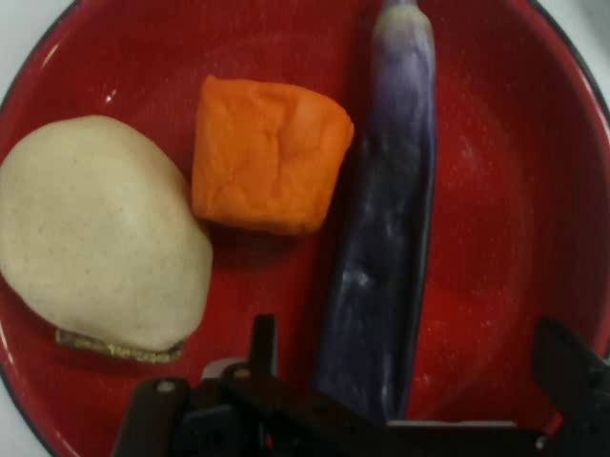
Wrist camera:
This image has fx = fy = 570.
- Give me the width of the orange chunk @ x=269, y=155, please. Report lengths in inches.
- 2.0 in
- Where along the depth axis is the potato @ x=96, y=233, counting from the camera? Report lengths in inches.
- 7.7 in
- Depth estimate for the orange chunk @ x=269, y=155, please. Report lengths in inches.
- 7.8 in
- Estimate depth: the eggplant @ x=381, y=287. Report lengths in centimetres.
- 20.8 cm
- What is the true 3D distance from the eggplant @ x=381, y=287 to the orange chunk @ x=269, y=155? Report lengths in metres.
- 0.062 m
